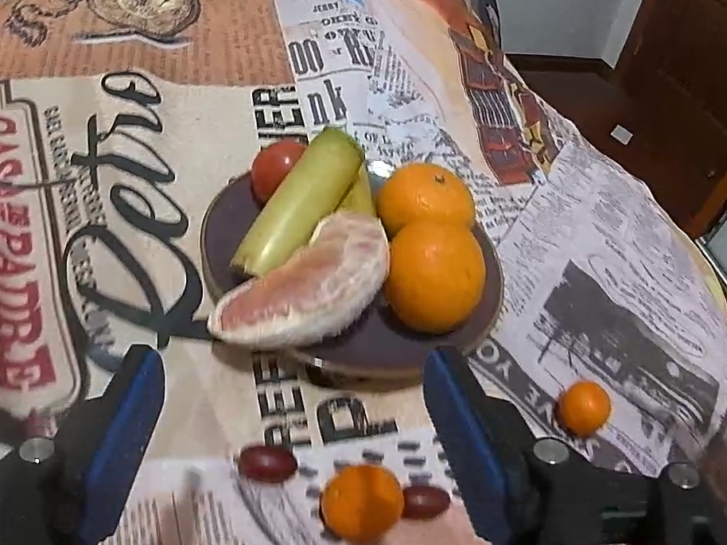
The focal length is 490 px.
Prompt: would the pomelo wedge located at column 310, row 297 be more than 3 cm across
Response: yes

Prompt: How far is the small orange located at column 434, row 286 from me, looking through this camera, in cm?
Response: 24.7 cm

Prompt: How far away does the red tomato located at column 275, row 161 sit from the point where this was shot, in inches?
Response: 12.5 in

